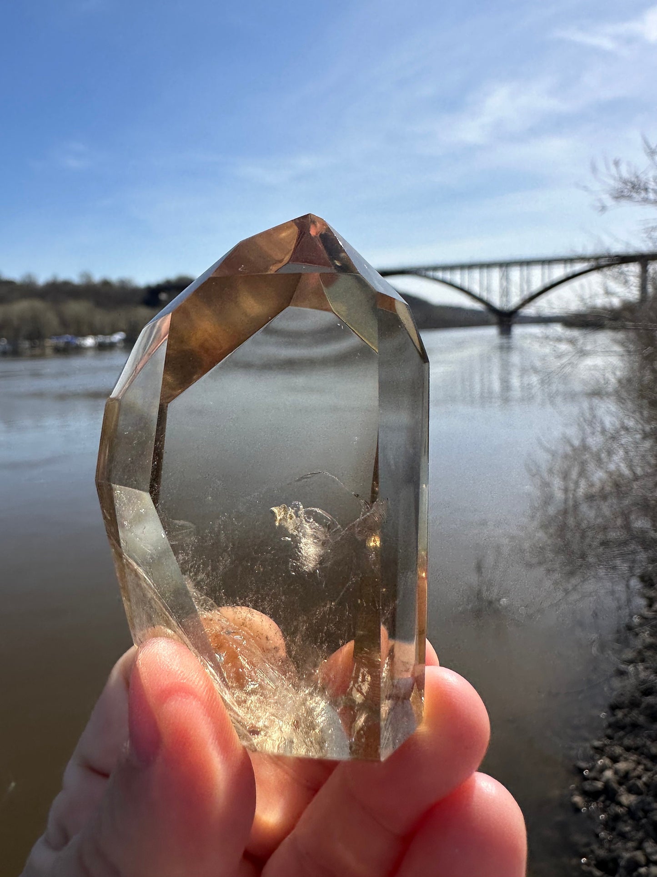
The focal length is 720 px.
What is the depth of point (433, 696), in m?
0.115
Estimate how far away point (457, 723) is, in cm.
11.4
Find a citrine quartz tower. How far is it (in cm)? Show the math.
Position in the image: (281, 491)
Endpoints: (255, 237), (308, 754)
Size in the image = √((308 − 255)² + (754 − 237)²) = 520 px
Physical size ≈ 7.8 cm
Depth = focal length × physical size / size in the image = 720 × 7.8 / 520 = 10.8 cm
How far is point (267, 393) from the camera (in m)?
0.110
